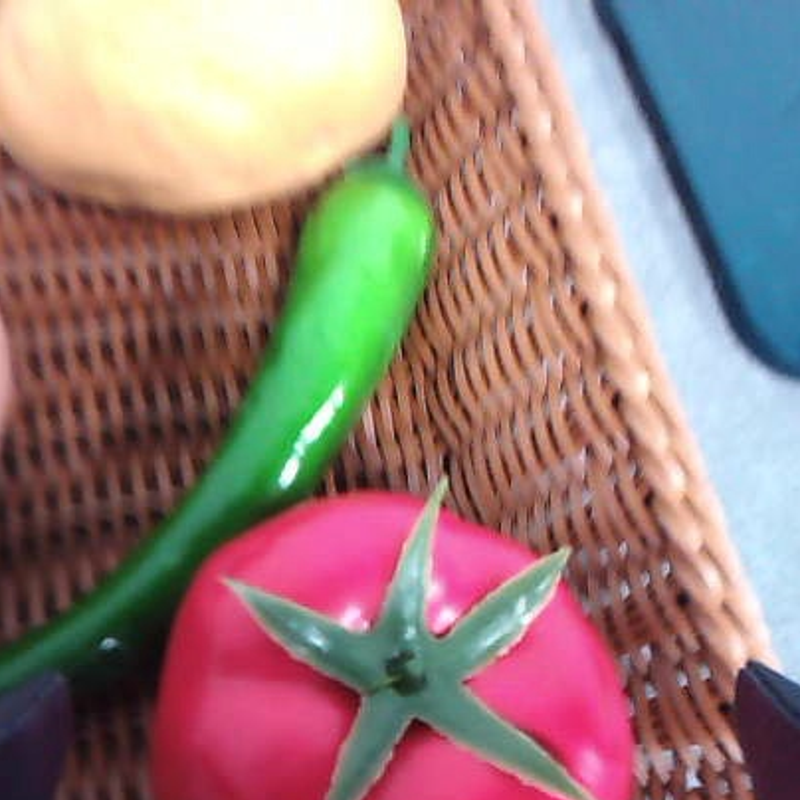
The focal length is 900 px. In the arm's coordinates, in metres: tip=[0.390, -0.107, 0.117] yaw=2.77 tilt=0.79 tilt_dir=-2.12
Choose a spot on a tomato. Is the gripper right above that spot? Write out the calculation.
Tomato: pixel (395, 723)
Where the gripper would land: (403, 703)
Error right in the image ≈ -0.001 m
Error up in the image ≈ -0.004 m
Image right, in the arm's axes = (cos(yaw), sin(yaw)) = (cos(2.77), sin(2.77)) = (-0.932, 0.363)
Image up, in the arm's axes = (-sin(yaw), cos(yaw)) = (-0.363, -0.932)
Move = error right × image right + error up × image up = -0.001 × (-0.932, 0.363) + (-0.004) × (-0.363, -0.932) = (0.002, 0.003) m
New position = tip + move = (0.390, -0.107) + (0.002, 0.003) = (0.392, -0.104) m
Length of the move = √(0.002² + 0.003²) = 0.004 m
Lined up (within 0.02 m)? 0.004 < 0.02, so yes
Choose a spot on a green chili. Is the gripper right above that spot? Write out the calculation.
Green chili: pixel (294, 395)
Where the gripper would land: (403, 703)
Error right in the image ≈ -0.016 m
Error up in the image ≈ 0.069 m
Image right, in the arm's axes = (cos(yaw), sin(yaw)) = (cos(2.77), sin(2.77)) = (-0.932, 0.363)
Image up, in the arm's axes = (-sin(yaw), cos(yaw)) = (-0.363, -0.932)
Move = error right × image right + error up × image up = -0.016 × (-0.932, 0.363) + 0.069 × (-0.363, -0.932) = (-0.010, -0.070) m
New position = tip + move = (0.390, -0.107) + (-0.010, -0.070) = (0.380, -0.177) m
Length of the move = √((-0.010)² + (-0.070)²) = 0.071 m
Lined up (within 0.02 m)? 0.071 ≥ 0.02, so no
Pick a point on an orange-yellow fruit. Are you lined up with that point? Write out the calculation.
Orange-yellow fruit: pixel (189, 90)
Where the gripper would land: (403, 703)
Error right in the image ≈ -0.041 m
Error up in the image ≈ 0.121 m
Image right, in the arm's axes = (cos(yaw), sin(yaw)) = (cos(2.77), sin(2.77)) = (-0.932, 0.363)
Image up, in the arm's axes = (-sin(yaw), cos(yaw)) = (-0.363, -0.932)
Move = error right × image right + error up × image up = -0.041 × (-0.932, 0.363) + 0.121 × (-0.363, -0.932) = (-0.006, -0.128) m
New position = tip + move = (0.390, -0.107) + (-0.006, -0.128) = (0.384, -0.235) m
Length of the move = √((-0.006)² + (-0.128)²) = 0.128 m
Lined up (within 0.02 m)? 0.128 ≥ 0.02, so no
